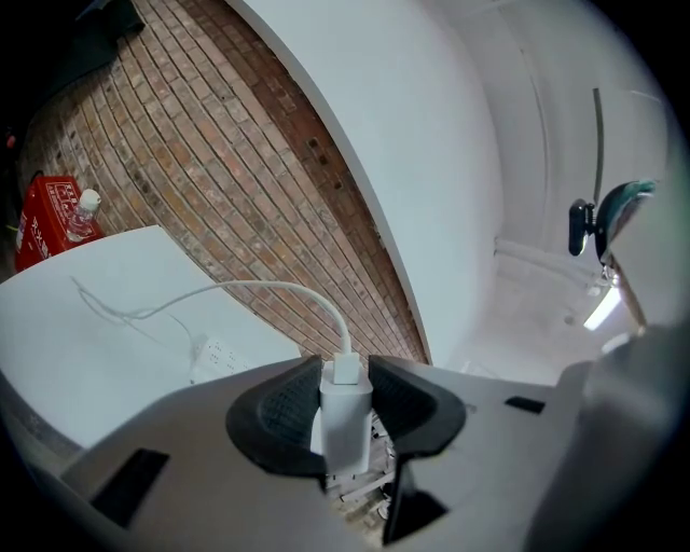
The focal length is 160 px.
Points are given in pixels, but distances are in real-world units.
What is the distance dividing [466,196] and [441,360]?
2072 millimetres

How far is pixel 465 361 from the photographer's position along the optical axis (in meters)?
2.364

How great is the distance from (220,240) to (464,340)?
3.107m

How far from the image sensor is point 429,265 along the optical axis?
3.003 feet

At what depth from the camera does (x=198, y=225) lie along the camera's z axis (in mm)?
447

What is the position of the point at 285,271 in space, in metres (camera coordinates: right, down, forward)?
(-0.251, -0.022, 0.662)

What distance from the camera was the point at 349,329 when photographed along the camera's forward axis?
3.202ft

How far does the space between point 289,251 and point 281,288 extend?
16.5cm

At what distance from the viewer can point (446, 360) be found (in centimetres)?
211.1

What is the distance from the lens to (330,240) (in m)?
0.714

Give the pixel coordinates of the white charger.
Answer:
(345, 422)

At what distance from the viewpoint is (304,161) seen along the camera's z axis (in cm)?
54.2

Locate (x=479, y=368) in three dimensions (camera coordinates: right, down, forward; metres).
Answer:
(2.363, 1.620, 2.156)

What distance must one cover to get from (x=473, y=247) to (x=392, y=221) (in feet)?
3.423

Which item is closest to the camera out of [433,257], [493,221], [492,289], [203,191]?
[203,191]

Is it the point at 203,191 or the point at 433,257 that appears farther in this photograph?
the point at 433,257

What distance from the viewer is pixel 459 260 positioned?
110.4cm

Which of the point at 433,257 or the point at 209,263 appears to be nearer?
the point at 209,263
